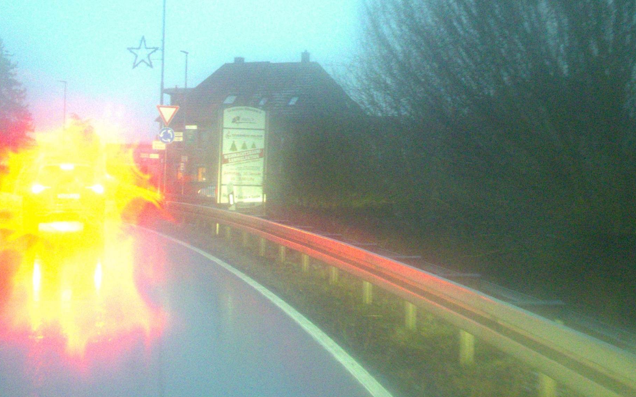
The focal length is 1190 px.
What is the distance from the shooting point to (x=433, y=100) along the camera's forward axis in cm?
1473

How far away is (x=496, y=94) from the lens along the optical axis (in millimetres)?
13879

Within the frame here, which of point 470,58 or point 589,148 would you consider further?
point 470,58

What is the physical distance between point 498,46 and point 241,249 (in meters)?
9.86

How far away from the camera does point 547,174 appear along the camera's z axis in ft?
50.0

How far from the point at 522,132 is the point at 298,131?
41.4ft

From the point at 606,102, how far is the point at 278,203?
49.6 feet

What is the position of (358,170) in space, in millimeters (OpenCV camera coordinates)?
(788, -560, 23547)

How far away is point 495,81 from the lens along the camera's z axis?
1527 cm

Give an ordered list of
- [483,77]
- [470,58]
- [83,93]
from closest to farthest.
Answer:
[483,77] < [470,58] < [83,93]

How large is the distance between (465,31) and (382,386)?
668 centimetres

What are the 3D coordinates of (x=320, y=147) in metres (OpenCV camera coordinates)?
(0.04, -0.98, 22.94)

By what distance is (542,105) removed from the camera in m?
15.8

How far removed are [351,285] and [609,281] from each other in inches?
130

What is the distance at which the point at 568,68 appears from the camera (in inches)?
597

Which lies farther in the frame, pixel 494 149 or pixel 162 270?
pixel 162 270

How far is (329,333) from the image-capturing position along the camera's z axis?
11.2m

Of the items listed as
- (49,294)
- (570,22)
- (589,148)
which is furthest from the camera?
(49,294)

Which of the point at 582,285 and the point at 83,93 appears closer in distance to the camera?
the point at 582,285

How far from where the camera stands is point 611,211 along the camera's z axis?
49.2 feet

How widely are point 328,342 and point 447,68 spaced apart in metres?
4.92

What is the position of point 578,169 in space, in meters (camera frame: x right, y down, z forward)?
(3.18, -0.35, 14.55)

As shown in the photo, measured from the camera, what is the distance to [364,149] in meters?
22.6
